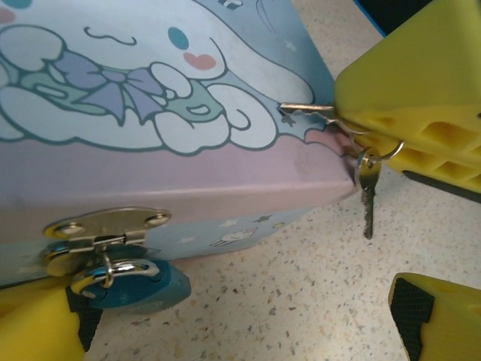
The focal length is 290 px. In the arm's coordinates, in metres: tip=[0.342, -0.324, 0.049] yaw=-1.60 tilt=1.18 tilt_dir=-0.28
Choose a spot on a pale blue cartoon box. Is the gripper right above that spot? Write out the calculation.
Pale blue cartoon box: at (137, 103)
Spot straight below the gripper: (196, 310)
Error right in the picture ≈ -0.048 m
Error up in the picture ≈ 0.021 m
Picture right, in the arm's axes = (cos(yaw), sin(yaw)) = (cos(-1.60), sin(-1.60)) = (-0.029, -1.000)
Picture up, in the arm's axes = (-sin(yaw), cos(yaw)) = (1.000, -0.029)
Move = error right × picture right + error up × picture up = -0.048 × (-0.029, -1.000) + 0.021 × (1.000, -0.029) = (0.022, 0.047) m
New position = tip + move = (0.342, -0.324) + (0.022, 0.047) = (0.364, -0.277) m
Length of the move = √(0.022² + 0.047²) = 0.052 m
Lined up (within 0.02 m)? 0.052 ≥ 0.02, so no
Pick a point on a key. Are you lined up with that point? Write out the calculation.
Key: at (368, 169)
Spot straight below the gripper: (196, 310)
Error right in the picture ≈ 0.022 m
Error up in the picture ≈ 0.030 m
Picture right, in the arm's axes = (cos(yaw), sin(yaw)) = (cos(-1.60), sin(-1.60)) = (-0.029, -1.000)
Picture up, in the arm's axes = (-sin(yaw), cos(yaw)) = (1.000, -0.029)
Move = error right × picture right + error up × picture up = 0.022 × (-0.029, -1.000) + 0.030 × (1.000, -0.029) = (0.029, -0.023) m
New position = tip + move = (0.342, -0.324) + (0.029, -0.023) = (0.371, -0.347) m
Length of the move = √(0.029² + (-0.023)²) = 0.037 m
Lined up (within 0.02 m)? 0.037 ≥ 0.02, so no
